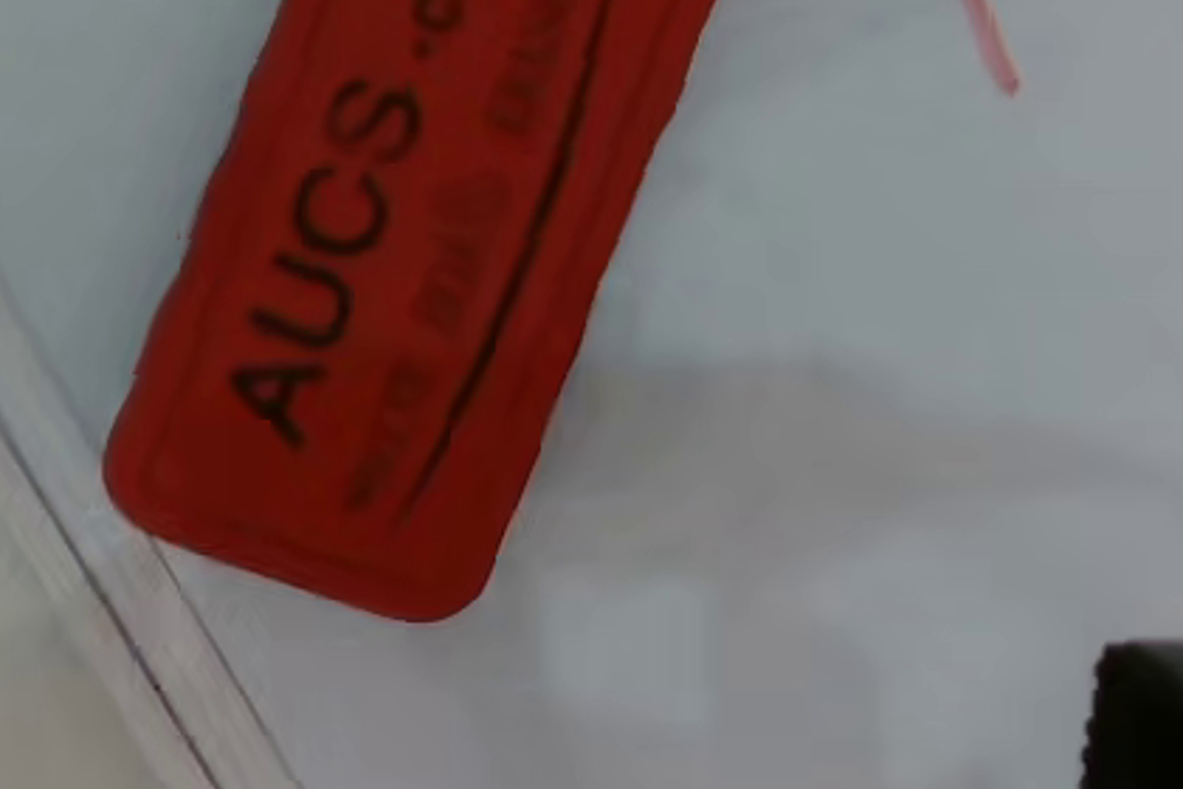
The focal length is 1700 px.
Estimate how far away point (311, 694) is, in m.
0.248
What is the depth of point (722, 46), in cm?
24.4
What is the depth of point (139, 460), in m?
0.223
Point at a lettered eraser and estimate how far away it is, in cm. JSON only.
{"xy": [466, 85], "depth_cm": 22.0}
